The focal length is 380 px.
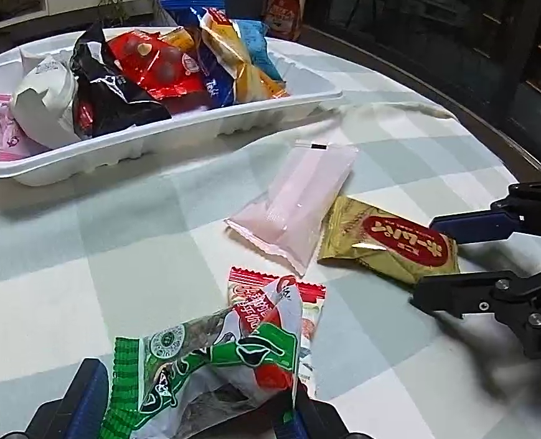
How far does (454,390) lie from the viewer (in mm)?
157

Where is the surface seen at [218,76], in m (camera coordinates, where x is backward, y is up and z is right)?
(-0.267, 0.105, -0.033)

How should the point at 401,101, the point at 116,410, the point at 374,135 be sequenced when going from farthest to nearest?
the point at 401,101
the point at 374,135
the point at 116,410

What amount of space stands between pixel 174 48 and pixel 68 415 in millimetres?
272

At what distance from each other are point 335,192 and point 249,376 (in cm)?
15.0

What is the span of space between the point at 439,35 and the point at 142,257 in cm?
253.1

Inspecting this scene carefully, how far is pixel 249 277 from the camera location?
7.08 inches

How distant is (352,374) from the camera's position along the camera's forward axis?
153 millimetres

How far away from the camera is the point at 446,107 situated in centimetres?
189.5

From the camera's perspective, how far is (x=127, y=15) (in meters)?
1.651

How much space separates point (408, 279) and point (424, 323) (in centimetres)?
2.5

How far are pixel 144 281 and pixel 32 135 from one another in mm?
113

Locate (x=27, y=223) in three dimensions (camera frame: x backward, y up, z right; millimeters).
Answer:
(-177, 1, -129)

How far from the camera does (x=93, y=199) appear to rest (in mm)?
197

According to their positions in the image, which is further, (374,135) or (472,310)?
(374,135)

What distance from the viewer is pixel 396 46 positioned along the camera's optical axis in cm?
229.6

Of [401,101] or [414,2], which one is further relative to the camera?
[414,2]

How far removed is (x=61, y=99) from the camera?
18.6 cm

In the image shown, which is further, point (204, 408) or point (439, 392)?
point (439, 392)

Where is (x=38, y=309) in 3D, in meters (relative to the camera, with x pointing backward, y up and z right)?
(-0.142, -0.038, -0.101)

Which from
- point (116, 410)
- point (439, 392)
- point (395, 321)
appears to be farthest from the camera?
point (395, 321)

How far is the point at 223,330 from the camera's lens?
10.4 cm

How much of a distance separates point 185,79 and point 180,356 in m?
0.231
